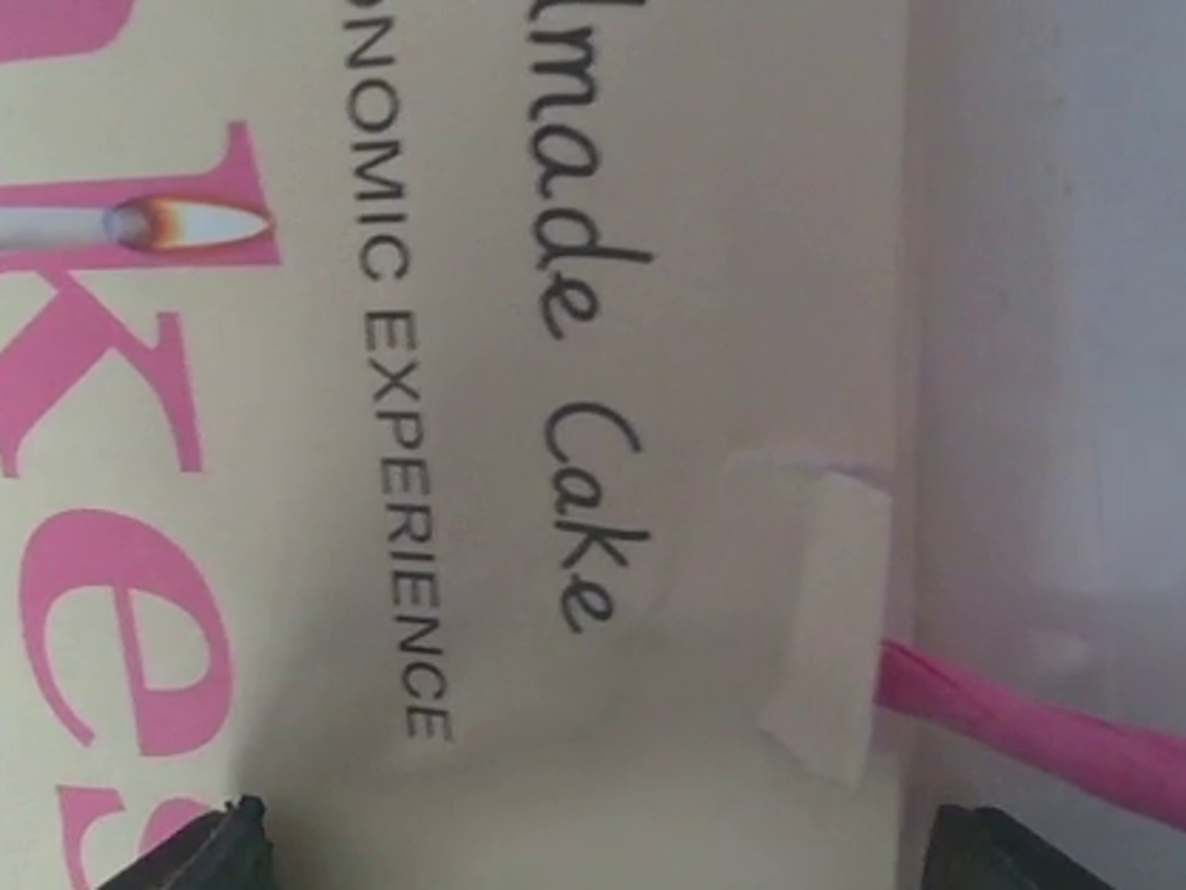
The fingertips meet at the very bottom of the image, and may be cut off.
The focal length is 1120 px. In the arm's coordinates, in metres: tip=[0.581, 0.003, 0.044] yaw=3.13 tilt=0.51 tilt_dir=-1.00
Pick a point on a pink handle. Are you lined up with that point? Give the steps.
Pink handle: at (1065, 743)
Going straight down, the gripper lands at: (601, 865)
Error right in the picture ≈ 0.036 m
Error up in the picture ≈ 0.016 m
Picture right, in the arm's axes = (cos(yaw), sin(yaw)) = (cos(3.13), sin(3.13)) = (-1.000, 0.012)
Picture up, in the arm's axes = (-sin(yaw), cos(yaw)) = (-0.012, -1.000)
Move = error right × picture right + error up × picture up = 0.036 × (-1.000, 0.012) + 0.016 × (-0.012, -1.000) = (-0.036, -0.016) m
Target = tip + move = (0.581, 0.003) + (-0.036, -0.016) = (0.545, -0.013) m
Distance to move = √((-0.036)² + (-0.016)²) = 0.039 m
Lined up (within 0.02 m)? 0.039 ≥ 0.02, so no
